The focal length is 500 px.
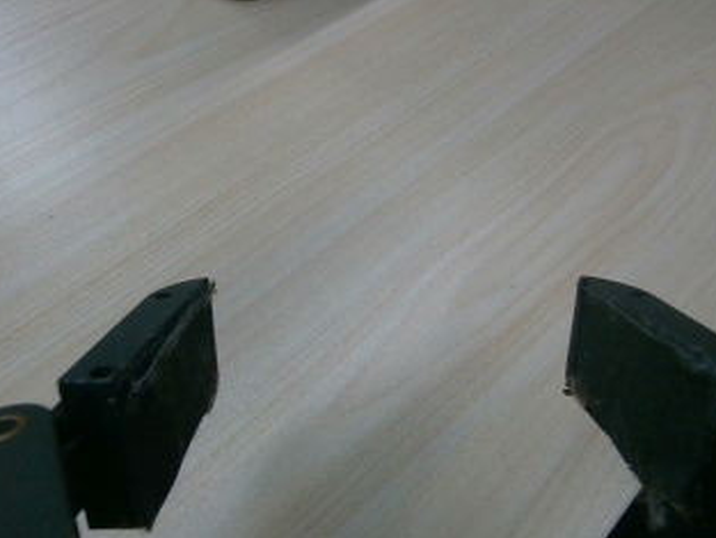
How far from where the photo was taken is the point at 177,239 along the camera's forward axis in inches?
6.41

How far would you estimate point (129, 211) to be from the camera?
0.554ft

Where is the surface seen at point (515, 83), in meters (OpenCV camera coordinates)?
(0.066, -0.077, 0.207)

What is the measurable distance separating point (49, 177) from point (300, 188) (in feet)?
0.300

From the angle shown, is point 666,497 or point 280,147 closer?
point 666,497

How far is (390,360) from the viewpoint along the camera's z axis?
0.463ft

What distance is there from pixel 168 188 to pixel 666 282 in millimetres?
168

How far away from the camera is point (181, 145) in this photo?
0.187 metres

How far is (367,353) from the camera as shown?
14.2 centimetres

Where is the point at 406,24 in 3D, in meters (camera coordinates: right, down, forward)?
(0.022, -0.114, 0.230)

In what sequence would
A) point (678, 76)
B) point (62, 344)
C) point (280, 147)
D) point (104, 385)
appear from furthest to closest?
1. point (678, 76)
2. point (280, 147)
3. point (62, 344)
4. point (104, 385)

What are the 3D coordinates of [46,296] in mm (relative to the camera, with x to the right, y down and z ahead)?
(-96, 8, 151)

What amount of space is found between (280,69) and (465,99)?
7.9 centimetres

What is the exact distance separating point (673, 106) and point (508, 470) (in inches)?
6.51

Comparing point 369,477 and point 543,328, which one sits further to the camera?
point 543,328

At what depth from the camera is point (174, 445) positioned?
0.079 meters

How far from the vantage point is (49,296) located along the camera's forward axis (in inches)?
5.94

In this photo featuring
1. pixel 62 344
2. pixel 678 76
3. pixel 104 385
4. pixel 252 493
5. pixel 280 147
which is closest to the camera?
pixel 104 385

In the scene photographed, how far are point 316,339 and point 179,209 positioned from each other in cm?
6.9

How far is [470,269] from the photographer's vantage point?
15.8 cm

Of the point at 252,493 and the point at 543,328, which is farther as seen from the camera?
the point at 543,328

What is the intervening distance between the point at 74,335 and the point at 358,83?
14.2 cm

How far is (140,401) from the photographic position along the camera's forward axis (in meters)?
0.067
